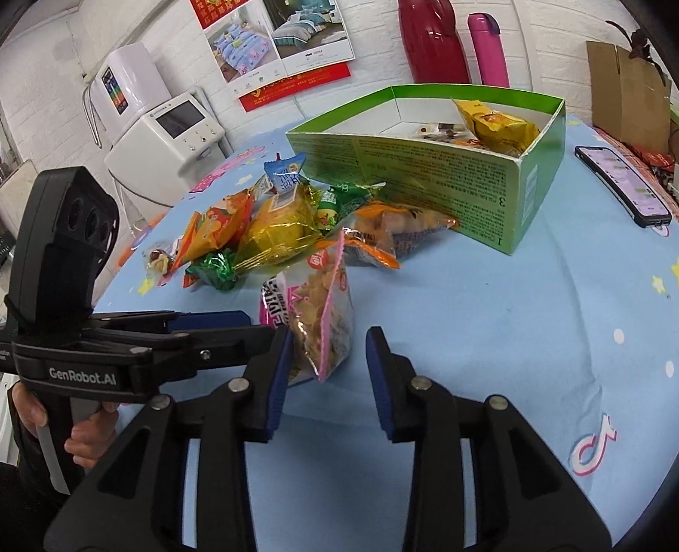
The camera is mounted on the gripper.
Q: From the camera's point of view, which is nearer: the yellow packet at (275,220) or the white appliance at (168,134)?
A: It looks like the yellow packet is nearer.
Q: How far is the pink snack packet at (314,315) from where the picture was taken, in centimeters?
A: The camera is 11.9 centimeters from the pink snack packet at (314,315).
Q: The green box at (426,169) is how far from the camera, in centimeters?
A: Its depth is about 16.5 centimeters.
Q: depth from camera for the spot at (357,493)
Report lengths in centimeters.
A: Roughly 9.3 centimeters from the viewpoint.
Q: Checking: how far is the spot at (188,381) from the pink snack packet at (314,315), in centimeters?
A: Straight line: 13.1 centimeters.
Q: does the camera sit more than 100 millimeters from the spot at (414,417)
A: No.
